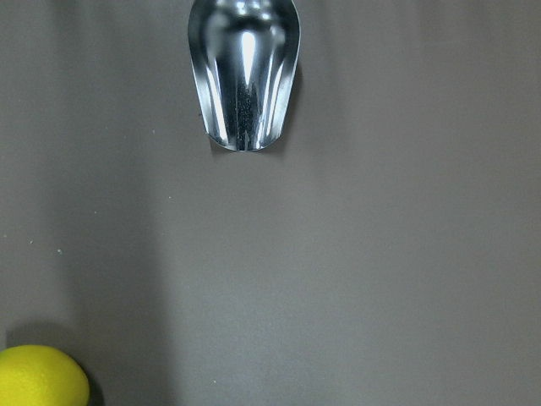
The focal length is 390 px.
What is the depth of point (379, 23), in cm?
37.5
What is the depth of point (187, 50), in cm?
36.6
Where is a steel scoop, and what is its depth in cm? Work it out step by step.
Position in the image: (245, 41)
Endpoints: (194, 75), (293, 75)
Span in the image = 293 − 194 = 99 px
True span ≈ 8.7 cm
Distance = focal length × true span ÷ span in the image = 390 × 8.7 ÷ 99 = 34.3 cm
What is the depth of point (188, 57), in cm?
36.7
